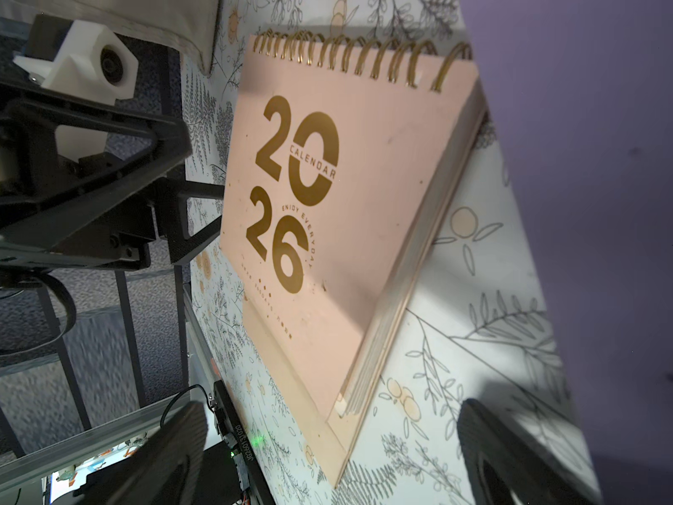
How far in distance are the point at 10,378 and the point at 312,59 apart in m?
0.630

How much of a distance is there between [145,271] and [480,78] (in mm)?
542

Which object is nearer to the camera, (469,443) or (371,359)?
(469,443)

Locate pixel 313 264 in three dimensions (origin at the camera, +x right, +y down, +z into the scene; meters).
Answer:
(-0.011, 0.005, 0.133)

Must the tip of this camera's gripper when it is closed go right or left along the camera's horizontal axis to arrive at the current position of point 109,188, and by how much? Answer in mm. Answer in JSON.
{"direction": "left", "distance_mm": 96}

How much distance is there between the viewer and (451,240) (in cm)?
9.9

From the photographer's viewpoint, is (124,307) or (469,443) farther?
(124,307)

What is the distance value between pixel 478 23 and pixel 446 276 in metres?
0.071

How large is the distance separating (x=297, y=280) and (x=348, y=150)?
0.066m

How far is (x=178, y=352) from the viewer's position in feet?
1.948

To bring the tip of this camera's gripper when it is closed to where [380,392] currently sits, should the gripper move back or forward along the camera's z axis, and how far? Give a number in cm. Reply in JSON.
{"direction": "forward", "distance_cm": 4.3}

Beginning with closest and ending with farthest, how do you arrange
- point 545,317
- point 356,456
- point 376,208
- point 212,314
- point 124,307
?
point 545,317, point 376,208, point 356,456, point 212,314, point 124,307

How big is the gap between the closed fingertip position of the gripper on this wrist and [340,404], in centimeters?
4.5

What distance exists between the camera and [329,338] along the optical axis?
13.0cm

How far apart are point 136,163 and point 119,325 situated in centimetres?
49.7

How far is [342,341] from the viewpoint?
123 millimetres

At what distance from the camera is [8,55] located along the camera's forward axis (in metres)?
0.289

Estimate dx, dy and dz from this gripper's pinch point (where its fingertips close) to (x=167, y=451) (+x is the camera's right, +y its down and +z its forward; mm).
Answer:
(-42, -3, -23)

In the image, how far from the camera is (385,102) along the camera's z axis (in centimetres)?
9.7

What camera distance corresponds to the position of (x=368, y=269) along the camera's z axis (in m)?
0.108

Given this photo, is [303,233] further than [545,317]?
Yes

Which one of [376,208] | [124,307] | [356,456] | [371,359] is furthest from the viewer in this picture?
[124,307]

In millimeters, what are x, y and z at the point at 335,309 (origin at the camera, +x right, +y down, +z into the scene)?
(-1, 24, 125)

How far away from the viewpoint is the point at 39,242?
0.117m

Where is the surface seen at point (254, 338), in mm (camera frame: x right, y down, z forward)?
(-77, 75, 261)

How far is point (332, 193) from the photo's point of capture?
0.119 metres

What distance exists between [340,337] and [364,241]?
0.140ft
